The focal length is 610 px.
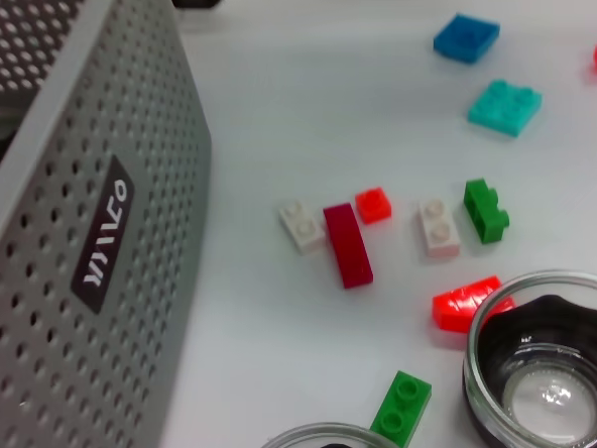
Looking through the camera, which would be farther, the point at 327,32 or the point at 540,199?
the point at 327,32

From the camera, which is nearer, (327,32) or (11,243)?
(11,243)

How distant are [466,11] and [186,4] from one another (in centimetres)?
20.5

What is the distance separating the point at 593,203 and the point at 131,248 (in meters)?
0.23

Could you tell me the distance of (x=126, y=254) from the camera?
0.23 metres

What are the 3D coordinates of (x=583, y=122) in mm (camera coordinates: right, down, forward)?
(163, -58, 357)

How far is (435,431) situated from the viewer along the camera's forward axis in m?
0.26

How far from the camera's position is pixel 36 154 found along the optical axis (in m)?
0.17

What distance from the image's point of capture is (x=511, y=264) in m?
0.31

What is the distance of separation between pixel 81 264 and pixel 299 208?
0.504 feet

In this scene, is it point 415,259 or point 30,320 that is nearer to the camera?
point 30,320

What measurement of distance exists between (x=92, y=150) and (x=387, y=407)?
156mm

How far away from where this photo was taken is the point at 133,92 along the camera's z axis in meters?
0.25

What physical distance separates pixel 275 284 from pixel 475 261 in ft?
0.33

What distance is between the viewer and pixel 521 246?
12.25 inches

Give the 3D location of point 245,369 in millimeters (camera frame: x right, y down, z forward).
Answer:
(-25, 69, 291)

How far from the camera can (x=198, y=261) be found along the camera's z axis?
32.8 cm

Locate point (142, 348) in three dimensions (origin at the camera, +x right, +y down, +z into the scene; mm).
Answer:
(-63, 50, 247)

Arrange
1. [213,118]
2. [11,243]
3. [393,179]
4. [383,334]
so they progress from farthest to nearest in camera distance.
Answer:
1. [213,118]
2. [393,179]
3. [383,334]
4. [11,243]

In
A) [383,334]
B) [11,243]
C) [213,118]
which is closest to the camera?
[11,243]

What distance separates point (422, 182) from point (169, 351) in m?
0.17

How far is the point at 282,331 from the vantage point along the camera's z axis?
300 millimetres

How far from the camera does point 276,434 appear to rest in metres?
0.27
